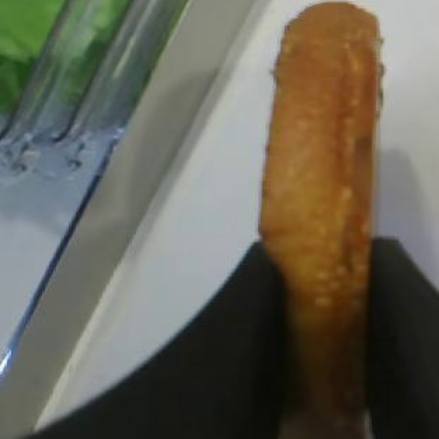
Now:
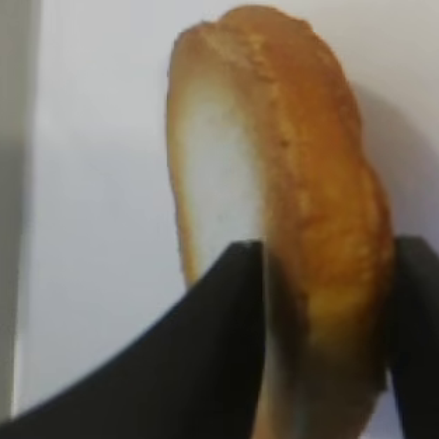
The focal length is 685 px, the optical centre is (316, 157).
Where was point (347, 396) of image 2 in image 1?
moved
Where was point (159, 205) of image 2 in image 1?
hidden
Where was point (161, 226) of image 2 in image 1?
hidden
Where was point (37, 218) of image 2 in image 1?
[193, 166]
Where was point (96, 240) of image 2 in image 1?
[239, 202]
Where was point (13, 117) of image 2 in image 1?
[211, 75]
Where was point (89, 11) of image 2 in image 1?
hidden
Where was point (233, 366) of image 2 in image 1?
on the gripper
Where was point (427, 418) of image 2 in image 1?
on the gripper
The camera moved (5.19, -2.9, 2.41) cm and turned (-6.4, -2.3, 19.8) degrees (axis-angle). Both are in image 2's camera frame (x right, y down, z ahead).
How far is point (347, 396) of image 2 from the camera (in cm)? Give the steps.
Same point in image 1: it moved, so can't triangulate
Estimated depth ≈ 11.6 cm
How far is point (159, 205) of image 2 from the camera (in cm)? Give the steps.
Same point in image 1: hidden, so can't triangulate
Estimated depth ≈ 19.9 cm
